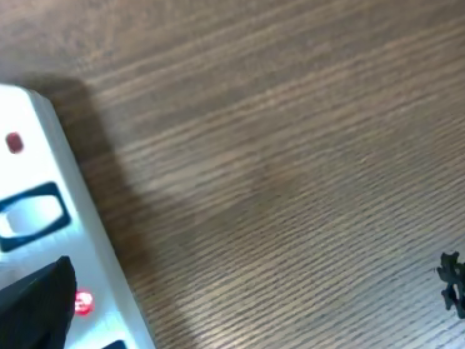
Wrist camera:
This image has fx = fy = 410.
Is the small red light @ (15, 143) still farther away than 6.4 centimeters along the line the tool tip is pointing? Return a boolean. false
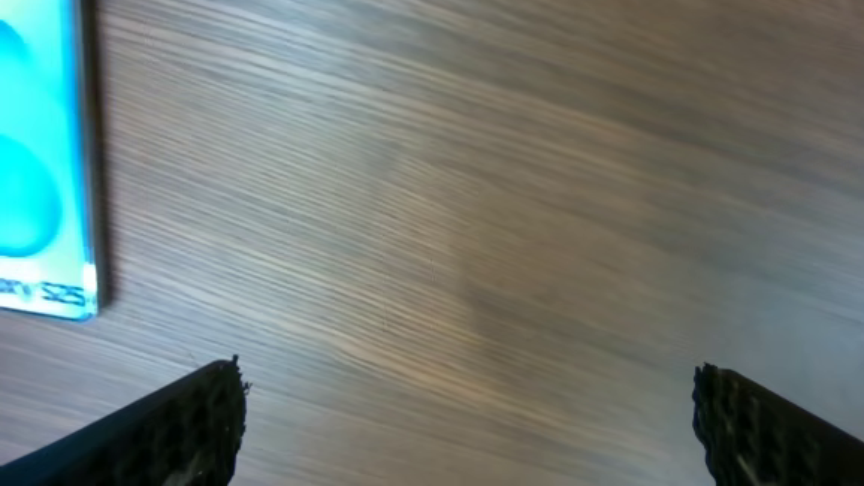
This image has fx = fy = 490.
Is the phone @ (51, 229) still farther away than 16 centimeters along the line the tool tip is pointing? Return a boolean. false
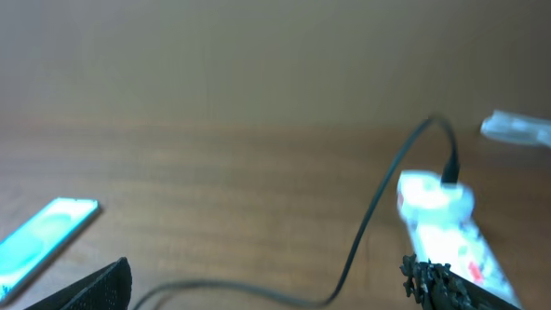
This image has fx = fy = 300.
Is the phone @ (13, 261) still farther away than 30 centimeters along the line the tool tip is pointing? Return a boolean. false
